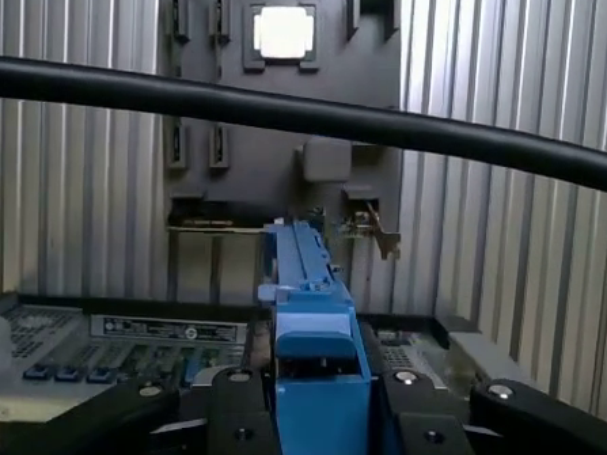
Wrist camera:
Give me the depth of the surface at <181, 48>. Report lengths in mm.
about 448 mm

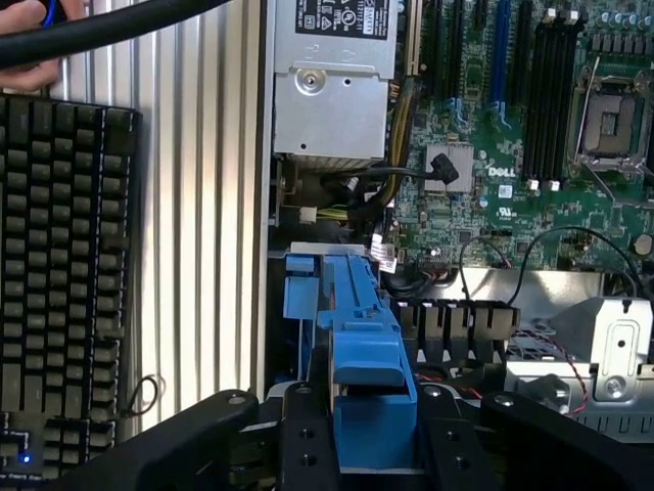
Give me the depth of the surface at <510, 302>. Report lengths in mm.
about 382 mm

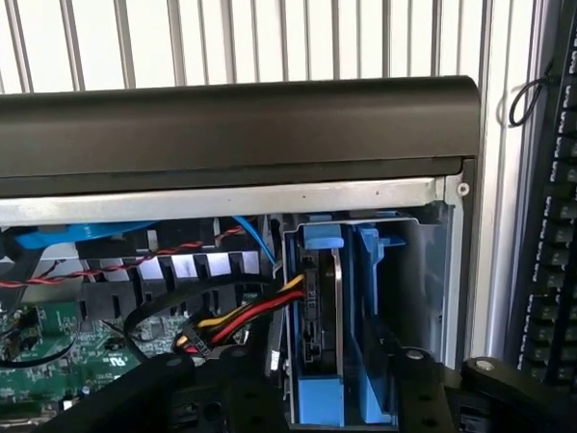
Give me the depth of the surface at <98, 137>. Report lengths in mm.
about 137 mm

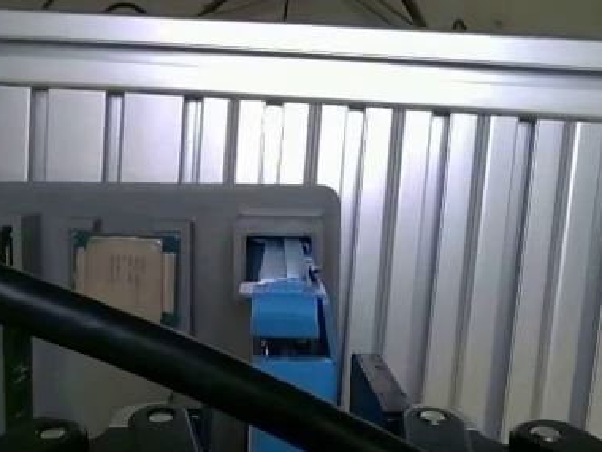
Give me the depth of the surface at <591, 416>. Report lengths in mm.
about 322 mm

